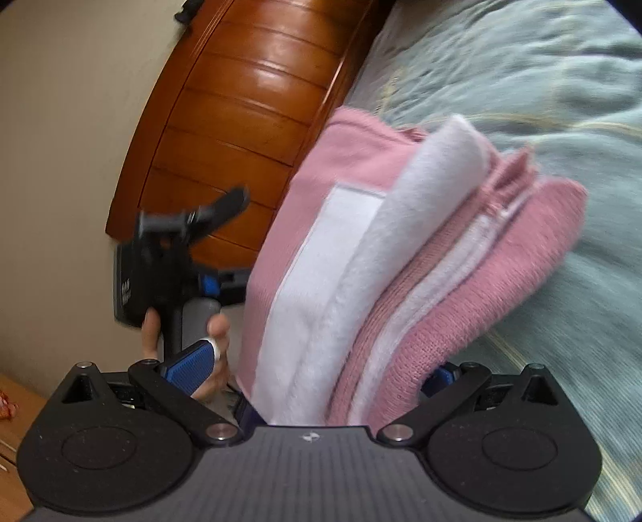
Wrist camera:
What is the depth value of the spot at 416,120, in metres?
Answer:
0.325
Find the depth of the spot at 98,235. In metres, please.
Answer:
0.788
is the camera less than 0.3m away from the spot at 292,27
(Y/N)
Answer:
N
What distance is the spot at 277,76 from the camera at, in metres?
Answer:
0.703
